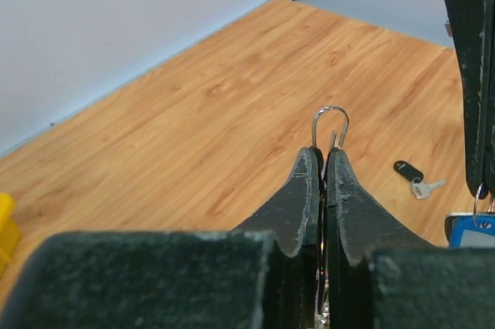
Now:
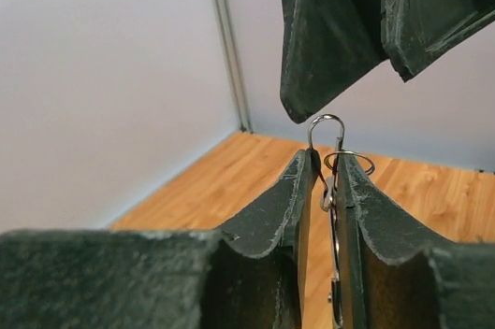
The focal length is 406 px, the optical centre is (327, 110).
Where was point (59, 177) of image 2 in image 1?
[88, 16]
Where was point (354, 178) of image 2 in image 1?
on the gripper
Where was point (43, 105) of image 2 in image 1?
out of view
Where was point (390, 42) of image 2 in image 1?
moved
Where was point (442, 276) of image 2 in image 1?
on the gripper
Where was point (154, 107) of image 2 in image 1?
out of view
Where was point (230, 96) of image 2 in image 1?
out of view
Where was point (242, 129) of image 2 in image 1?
out of view
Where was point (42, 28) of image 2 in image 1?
out of view
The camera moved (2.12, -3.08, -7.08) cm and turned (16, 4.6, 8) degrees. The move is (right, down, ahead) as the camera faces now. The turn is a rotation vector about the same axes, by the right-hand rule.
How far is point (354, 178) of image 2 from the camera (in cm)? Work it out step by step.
Same point in image 1: it moves with the camera, so can't triangulate
Estimated depth ≈ 11.1 cm
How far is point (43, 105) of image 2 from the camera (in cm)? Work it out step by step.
Same point in image 1: out of view, so can't triangulate
Estimated depth ≈ 68.1 cm
